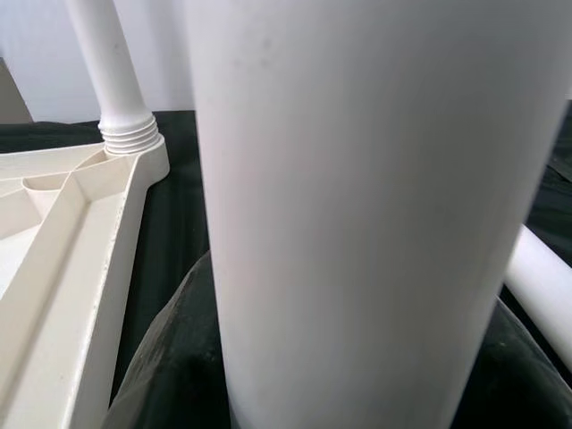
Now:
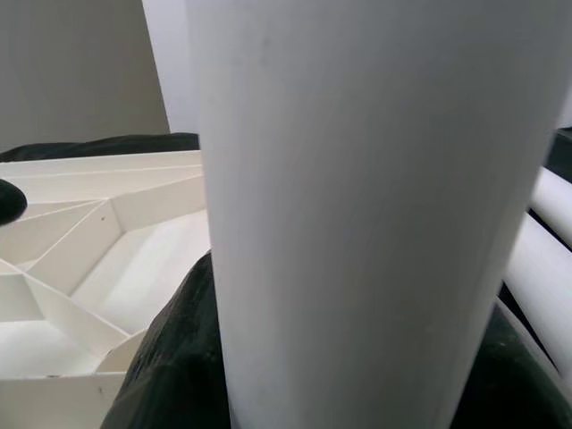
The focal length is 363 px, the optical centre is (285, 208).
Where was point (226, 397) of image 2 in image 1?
on the gripper
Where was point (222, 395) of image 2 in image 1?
on the gripper
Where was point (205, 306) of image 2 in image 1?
on the gripper
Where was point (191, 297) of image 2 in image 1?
on the gripper
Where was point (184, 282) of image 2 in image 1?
on the gripper
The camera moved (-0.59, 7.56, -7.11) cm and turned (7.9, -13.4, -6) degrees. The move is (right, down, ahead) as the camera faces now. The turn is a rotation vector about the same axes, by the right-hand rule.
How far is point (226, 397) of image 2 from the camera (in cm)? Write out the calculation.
Match in image 1: it moves with the camera, so can't triangulate
Depth ~ 6.2 cm
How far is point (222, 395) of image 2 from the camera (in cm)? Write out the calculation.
Match in image 1: it moves with the camera, so can't triangulate
Depth ~ 6.1 cm
